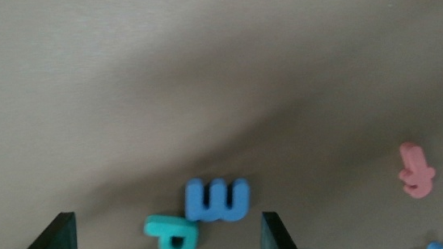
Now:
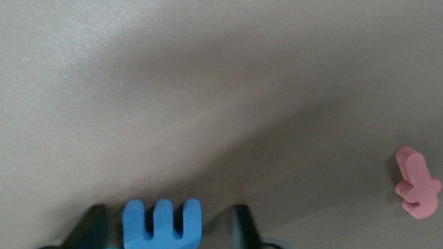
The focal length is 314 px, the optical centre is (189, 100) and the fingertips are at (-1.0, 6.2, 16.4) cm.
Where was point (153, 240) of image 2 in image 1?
[209, 210]
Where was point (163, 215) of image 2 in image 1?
[218, 191]
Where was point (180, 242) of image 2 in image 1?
[230, 212]
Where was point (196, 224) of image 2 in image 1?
[243, 198]
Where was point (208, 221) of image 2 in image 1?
[253, 194]
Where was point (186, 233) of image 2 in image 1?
[235, 205]
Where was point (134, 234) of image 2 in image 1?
[194, 205]
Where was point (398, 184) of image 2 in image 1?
[401, 171]
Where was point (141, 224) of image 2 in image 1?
[199, 197]
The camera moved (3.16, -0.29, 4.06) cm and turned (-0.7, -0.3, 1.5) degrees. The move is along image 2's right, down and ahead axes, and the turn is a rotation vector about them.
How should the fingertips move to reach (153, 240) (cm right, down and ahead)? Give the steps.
Same point in image 1: (209, 210)
Lens distortion: small
Corrected for the turn = (209, 210) rotated by (0.7, 0.3, -1.5) degrees = (213, 205)
Parallax in x = 213 - 153 = 60 px
Pixels from centre = 213 - 189 = 24 px
Depth = (focal length * move right - pixels from centre * move ahead) / parallax = (314 * 3.16 - 24 * 4.06) / 60 = (992.24 - 97.44) / 60 = 894.8 / 60 = 14.9 cm
Right of the camera = (x - centre x) * depth / focal length = (153 - 189) * 14.9 / 314 = -1.7 cm
Down from the camera = (y - centre y) * depth / focal length = (240 - 100) * 14.9 / 314 = 6.6 cm
Offset = (right, down, depth) - fingertips = (-1.7, 6.6, 14.9) - (-1.0, 6.2, 16.4) = (-0.7, 0.4, -1.5) cm
Between the fingers? yes
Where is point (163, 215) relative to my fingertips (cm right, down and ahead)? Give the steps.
Same point in image 1: (218, 191)
Lens distortion: small
Corrected for the turn = (218, 191) rotated by (0.7, 0.3, -1.5) degrees = (222, 186)
Parallax in x = 222 - 163 = 59 px
Pixels from centre = 222 - 189 = 33 px
Depth = (focal length * move right - pixels from centre * move ahead) / parallax = (314 * 3.16 - 33 * 4.06) / 59 = (992.24 - 133.98) / 59 = 858.26 / 59 = 14.5 cm
Right of the camera = (x - centre x) * depth / focal length = (163 - 189) * 14.5 / 314 = -1.2 cm
Down from the camera = (y - centre y) * depth / focal length = (215 - 100) * 14.5 / 314 = 5.3 cm
Offset = (right, down, depth) - fingertips = (-1.2, 5.3, 14.5) - (-1.0, 6.2, 16.4) = (-0.2, -0.9, -1.9) cm
Between the fingers? maybe
